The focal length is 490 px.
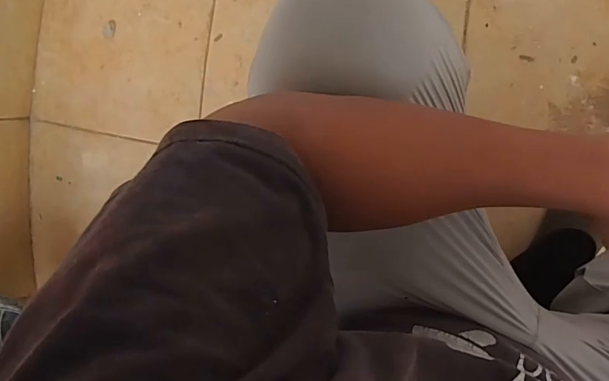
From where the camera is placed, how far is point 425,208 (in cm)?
28.9

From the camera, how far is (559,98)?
636 mm

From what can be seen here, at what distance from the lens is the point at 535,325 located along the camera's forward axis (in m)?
0.352

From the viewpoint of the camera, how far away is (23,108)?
0.855m

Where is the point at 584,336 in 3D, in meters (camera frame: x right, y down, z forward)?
(0.240, 0.144, 0.371)

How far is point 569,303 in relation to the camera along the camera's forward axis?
504 millimetres

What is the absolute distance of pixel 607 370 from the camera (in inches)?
13.20

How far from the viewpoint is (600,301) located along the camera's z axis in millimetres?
480

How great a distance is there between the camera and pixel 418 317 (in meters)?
0.349

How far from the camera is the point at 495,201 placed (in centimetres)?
28.9
